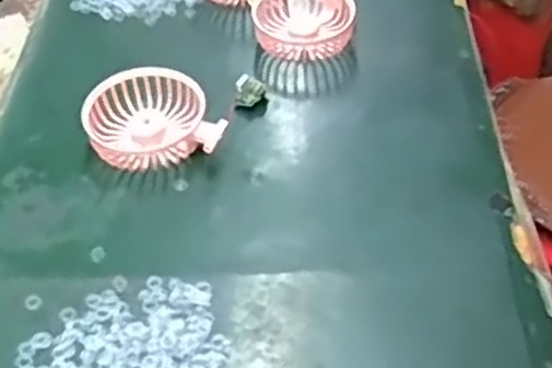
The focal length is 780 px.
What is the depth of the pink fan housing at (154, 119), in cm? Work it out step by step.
Opposite edges: (81, 121), (227, 121)
Physical size ≈ 11.3 cm
Size in the image = 227 − 81 = 146 px
Distance = focal length × physical size ÷ size in the image = 780 × 11.3 ÷ 146 = 60.4 cm
